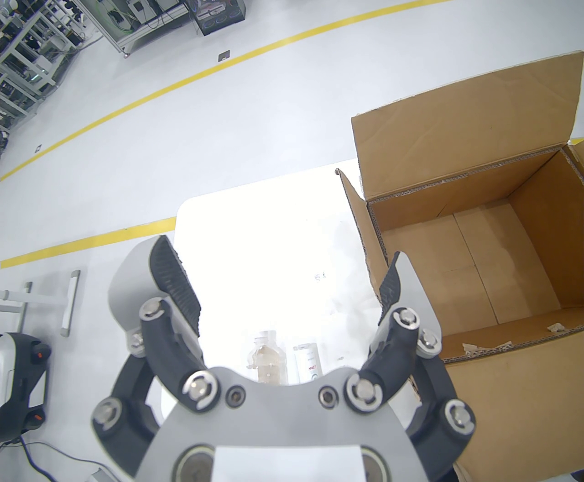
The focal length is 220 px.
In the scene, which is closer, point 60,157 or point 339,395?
point 339,395

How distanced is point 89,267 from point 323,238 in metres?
1.89

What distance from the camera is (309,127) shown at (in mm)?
1371

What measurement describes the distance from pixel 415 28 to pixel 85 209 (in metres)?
2.91

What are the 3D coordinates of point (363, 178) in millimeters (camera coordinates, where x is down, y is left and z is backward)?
(-95, -117, -319)

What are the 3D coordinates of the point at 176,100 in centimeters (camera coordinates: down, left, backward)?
(-126.3, 95.2, -186.7)

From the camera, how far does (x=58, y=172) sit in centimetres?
211.2

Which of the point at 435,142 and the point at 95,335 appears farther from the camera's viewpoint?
the point at 95,335

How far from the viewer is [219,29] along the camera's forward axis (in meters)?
2.05

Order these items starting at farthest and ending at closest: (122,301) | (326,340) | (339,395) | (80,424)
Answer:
1. (80,424)
2. (326,340)
3. (122,301)
4. (339,395)

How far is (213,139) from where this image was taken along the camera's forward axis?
5.176ft

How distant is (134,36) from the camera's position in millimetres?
2308

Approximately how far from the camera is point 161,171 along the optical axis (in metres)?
1.64

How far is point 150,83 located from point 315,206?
2612 millimetres

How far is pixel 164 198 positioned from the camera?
1.54 meters

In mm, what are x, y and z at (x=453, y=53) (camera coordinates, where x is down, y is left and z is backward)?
(-1197, -1068, -1246)

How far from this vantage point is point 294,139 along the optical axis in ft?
4.50

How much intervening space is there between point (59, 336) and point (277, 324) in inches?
77.02

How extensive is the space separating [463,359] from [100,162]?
269.9 centimetres

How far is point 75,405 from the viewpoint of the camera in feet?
4.12

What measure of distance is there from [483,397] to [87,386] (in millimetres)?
1949

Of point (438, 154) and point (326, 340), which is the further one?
point (326, 340)

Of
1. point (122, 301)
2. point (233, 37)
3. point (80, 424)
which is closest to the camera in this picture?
point (122, 301)
